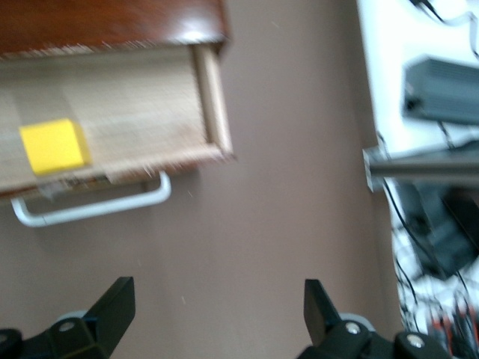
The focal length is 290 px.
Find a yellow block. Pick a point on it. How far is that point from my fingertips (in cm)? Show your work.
Where the fingertips would meet: pixel (222, 286), depth ≈ 16.4 cm
Yellow block: pixel (54, 143), depth ≈ 29.3 cm
Ahead = object depth − fingertip depth = 29.3 − 16.4 = 12.9 cm
Right of the fingertips ≈ -18.0 cm
Down from the fingertips ≈ -9.7 cm
Distance = √(ahead² + right² + down²) = √(12.9² + (-18.0)² + (-9.7)²) = 24.2 cm
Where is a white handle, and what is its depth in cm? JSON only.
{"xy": [153, 197], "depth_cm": 34.8}
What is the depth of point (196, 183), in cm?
51.1
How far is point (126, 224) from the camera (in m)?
0.481
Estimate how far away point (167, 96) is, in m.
0.378
